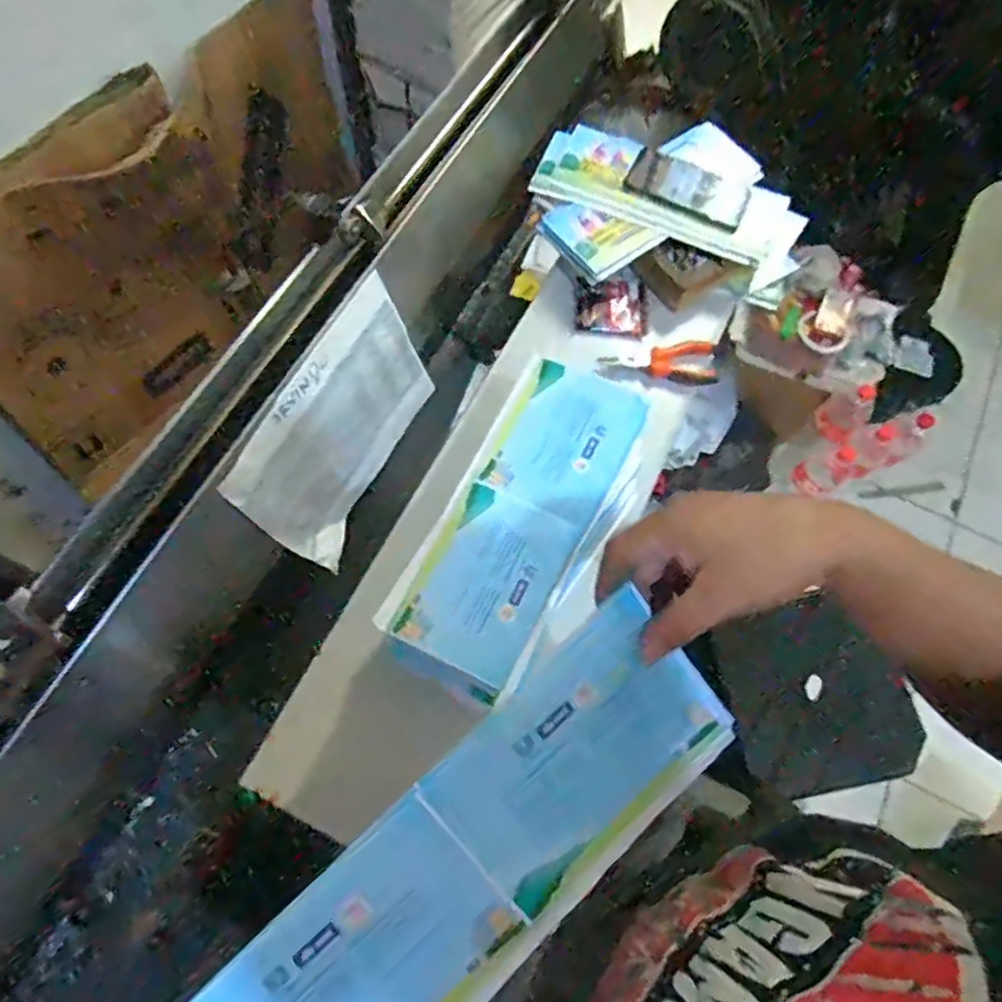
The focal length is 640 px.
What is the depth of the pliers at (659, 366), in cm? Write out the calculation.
Edge pixels: (597, 363), (716, 363)
Real size parallel to the image plane ≈ 15.1 cm
Size in the image = 716 − 597 = 119 px
Depth = focal length × real size ÷ size in the image = 640 × 15.1 ÷ 119 = 81.2 cm
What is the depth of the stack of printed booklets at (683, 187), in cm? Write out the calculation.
Edge pixels: (535, 194), (795, 212)
Real size parallel to the image plane ≈ 35.8 cm
Size in the image = √((795 − 535)² + (212 − 194)²) = 261 px
Depth = focal length × real size ÷ size in the image = 640 × 35.8 ÷ 261 = 87.8 cm
